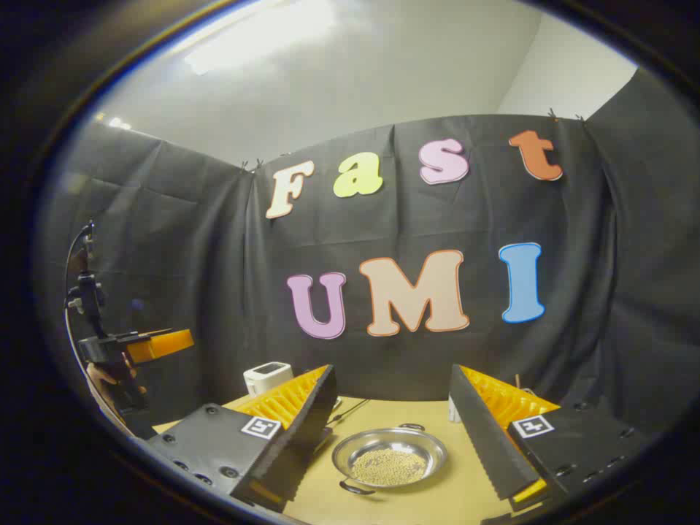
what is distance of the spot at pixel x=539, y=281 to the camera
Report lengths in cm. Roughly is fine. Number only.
60
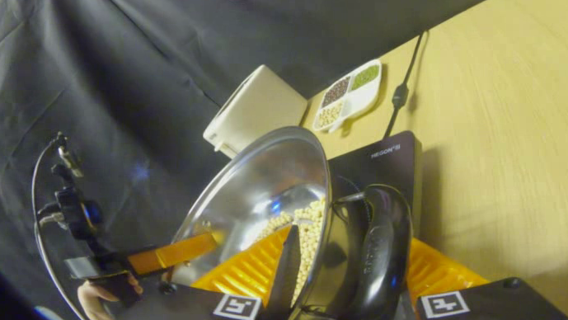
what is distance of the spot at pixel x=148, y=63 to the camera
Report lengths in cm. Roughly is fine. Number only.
69
